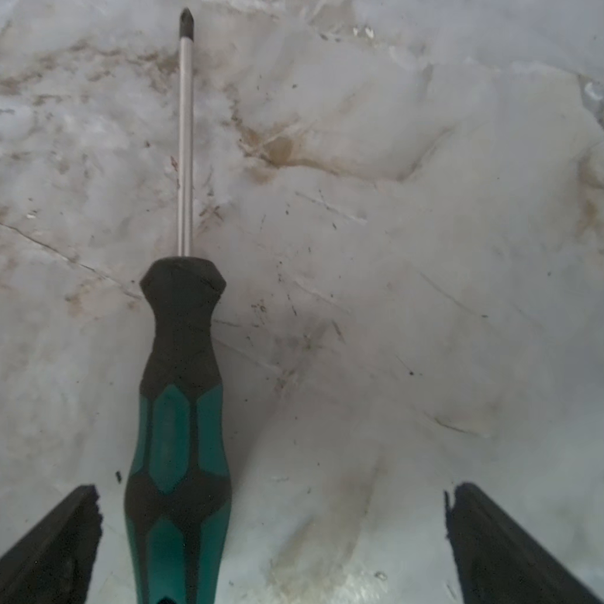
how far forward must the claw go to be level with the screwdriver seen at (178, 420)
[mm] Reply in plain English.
Projected onto the approach axis, the distance from the fingertips to the screwdriver seen at (178, 420) comes to 26 millimeters.
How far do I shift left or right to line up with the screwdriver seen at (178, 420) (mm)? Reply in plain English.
The arm's lateral step to align the jaws with the screwdriver seen at (178, 420) is 28 millimeters left.
